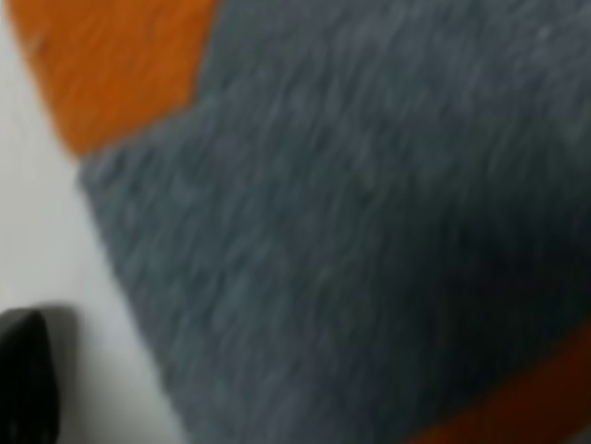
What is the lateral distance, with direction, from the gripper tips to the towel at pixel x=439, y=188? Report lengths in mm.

right: 11 millimeters

